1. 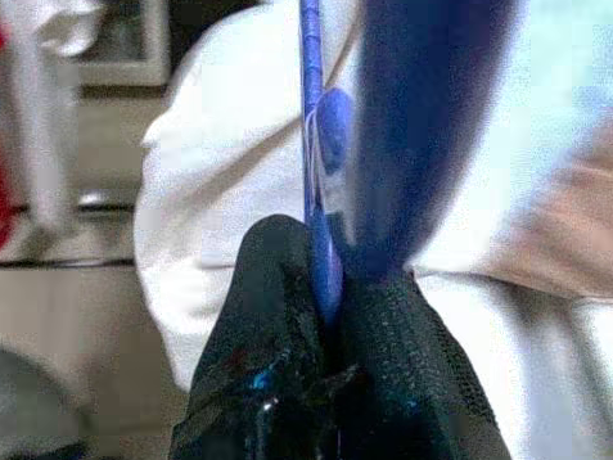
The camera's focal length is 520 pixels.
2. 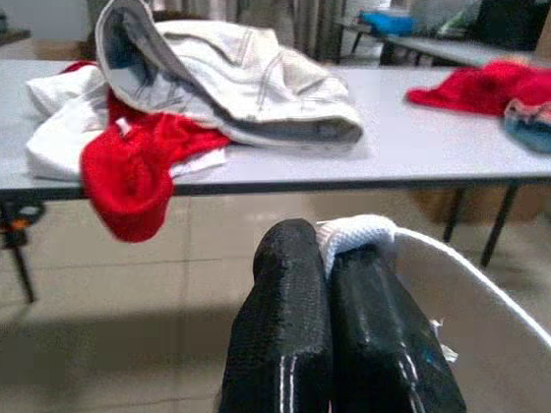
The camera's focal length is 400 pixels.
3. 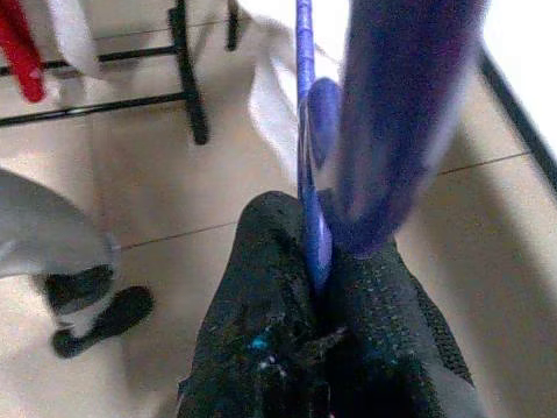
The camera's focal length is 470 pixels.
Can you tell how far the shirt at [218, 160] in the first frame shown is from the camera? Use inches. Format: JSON {"estimate_in": 11.5}
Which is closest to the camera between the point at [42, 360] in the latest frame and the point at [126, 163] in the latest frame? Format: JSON {"estimate": "point at [42, 360] in the latest frame"}
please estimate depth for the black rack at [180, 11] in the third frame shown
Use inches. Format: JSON {"estimate_in": 33.3}
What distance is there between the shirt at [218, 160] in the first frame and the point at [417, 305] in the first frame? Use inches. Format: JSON {"estimate_in": 9.3}
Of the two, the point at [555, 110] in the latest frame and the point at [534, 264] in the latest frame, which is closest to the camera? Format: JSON {"estimate": "point at [555, 110] in the latest frame"}
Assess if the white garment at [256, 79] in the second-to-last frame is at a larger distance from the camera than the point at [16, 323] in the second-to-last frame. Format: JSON {"estimate": false}
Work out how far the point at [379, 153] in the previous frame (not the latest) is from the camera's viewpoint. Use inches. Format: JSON {"estimate_in": 19.9}
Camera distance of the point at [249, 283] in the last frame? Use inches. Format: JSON {"estimate_in": 2.6}
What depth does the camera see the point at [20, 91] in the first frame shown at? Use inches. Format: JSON {"estimate_in": 25.1}
